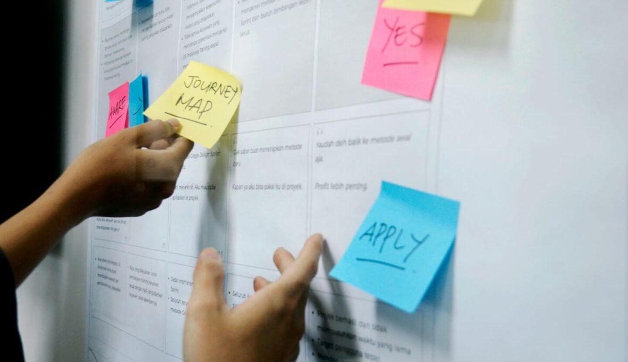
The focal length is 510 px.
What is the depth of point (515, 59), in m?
0.319
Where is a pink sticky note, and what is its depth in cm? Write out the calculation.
Location: (118, 110)
Opposite edges: (113, 134), (124, 83)
Size in the image = sqrt((124 - 113)^2 + (134 - 83)^2) = 52 px
Actual size: about 6.4 cm
Distance = focal length * actual size / size in the image = 510 * 6.4 / 52 = 62.8 cm
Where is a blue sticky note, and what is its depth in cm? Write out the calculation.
Location: (400, 246)
Opposite edges: (366, 291), (436, 197)
Size in the image = sqrt((436 - 366)^2 + (291 - 197)^2) = 117 px
Actual size: about 8.0 cm
Distance = focal length * actual size / size in the image = 510 * 8.0 / 117 = 34.9 cm
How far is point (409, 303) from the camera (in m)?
0.334
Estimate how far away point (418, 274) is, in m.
0.337
